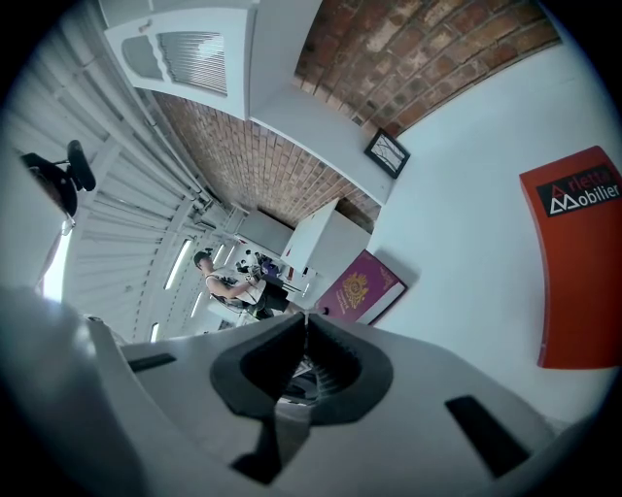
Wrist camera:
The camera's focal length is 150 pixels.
As seen in the photo, which lies farther from the camera: the spot at <407, 330> or the maroon book at <365, 288>?
Answer: maroon book at <365, 288>
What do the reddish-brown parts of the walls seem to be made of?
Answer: Brick
How far is the spot at <398, 253> away from the maroon book at <365, 288> (millimeters)? Digits only.
Answer: 119
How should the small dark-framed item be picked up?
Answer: Grip it gently by the edges of its frame, without pressing on the middle.
Which is nearer to the camera, would you say: the spot at <222, 195> or the spot at <363, 293>?
Answer: spot at <363, 293>
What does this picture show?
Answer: A fisheye view from a gripper over a white surface holding books and a small frame, with brick walls and a person in the background.
Does the spot at <328, 269> or the spot at <398, 253> sit farther from the camera?
Answer: spot at <328, 269>
